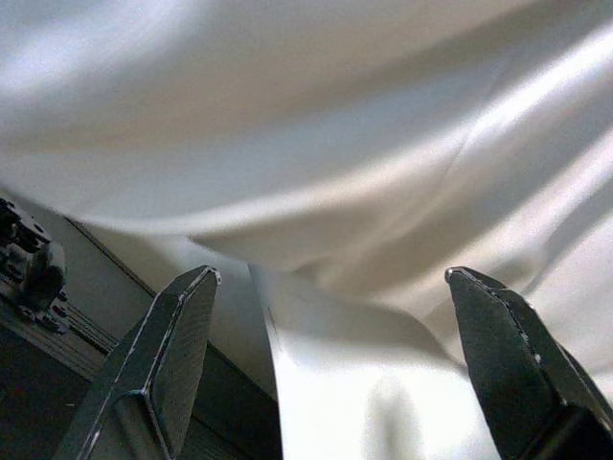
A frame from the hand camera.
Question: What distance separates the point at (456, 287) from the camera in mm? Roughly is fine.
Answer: 107

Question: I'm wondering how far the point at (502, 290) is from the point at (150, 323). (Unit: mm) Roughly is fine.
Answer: 77

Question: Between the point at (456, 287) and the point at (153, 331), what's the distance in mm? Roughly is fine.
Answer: 77

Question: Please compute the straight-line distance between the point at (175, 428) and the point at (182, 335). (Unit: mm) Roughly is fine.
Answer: 17

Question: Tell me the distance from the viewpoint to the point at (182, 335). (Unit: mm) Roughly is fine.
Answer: 80

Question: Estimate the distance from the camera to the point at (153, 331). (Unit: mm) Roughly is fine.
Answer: 76

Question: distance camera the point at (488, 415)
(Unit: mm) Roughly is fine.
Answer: 85

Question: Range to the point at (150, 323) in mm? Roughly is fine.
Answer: 78

